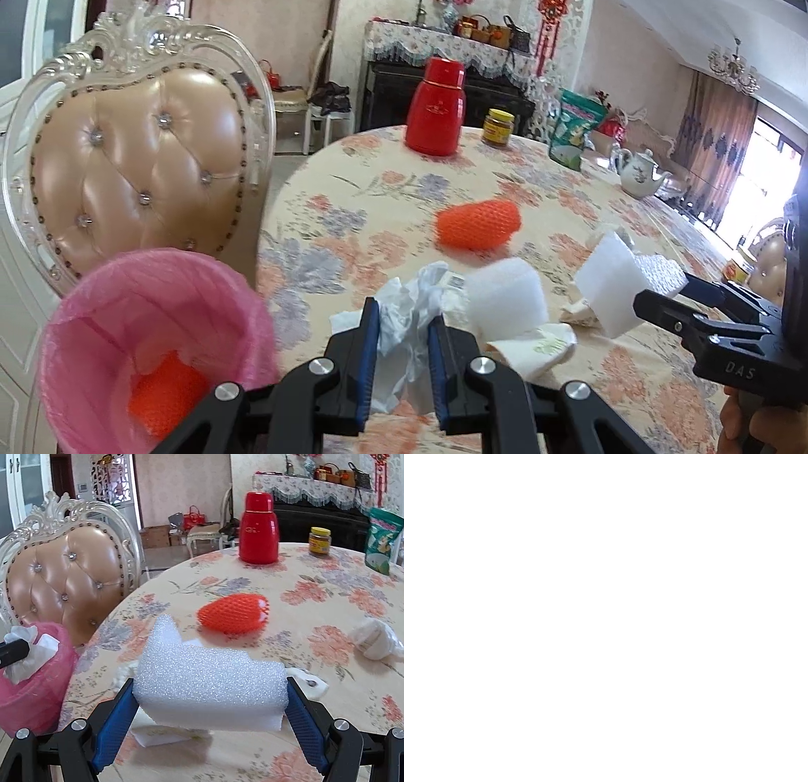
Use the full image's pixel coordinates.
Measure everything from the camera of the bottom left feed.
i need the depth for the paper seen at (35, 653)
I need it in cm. 16.5
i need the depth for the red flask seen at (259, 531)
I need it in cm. 61.0
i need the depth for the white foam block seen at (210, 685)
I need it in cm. 10.5
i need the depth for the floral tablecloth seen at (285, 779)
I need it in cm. 16.3
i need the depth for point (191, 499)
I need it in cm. 360.8
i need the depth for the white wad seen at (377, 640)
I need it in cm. 25.7
